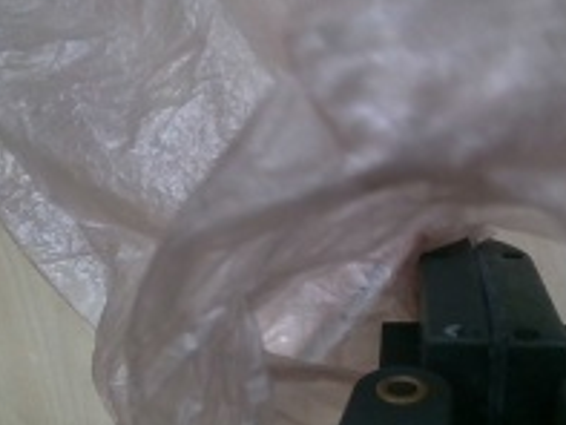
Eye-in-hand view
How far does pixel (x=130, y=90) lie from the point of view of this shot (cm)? 16.7
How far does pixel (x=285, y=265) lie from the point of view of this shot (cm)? 13.6
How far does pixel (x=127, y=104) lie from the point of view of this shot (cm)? 16.6
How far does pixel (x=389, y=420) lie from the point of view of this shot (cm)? 6.6
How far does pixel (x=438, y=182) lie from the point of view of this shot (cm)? 13.2
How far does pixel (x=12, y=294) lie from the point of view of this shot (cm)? 31.2
